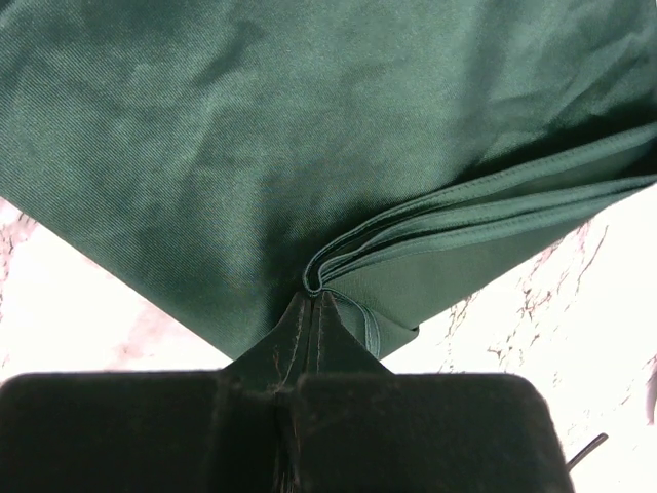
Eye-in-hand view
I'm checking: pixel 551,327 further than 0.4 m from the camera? No
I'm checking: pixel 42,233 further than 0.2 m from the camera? No
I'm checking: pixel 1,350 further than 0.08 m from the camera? Yes
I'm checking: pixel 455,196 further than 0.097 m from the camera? Yes
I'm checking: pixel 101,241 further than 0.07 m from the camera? Yes
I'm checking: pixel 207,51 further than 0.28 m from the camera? No
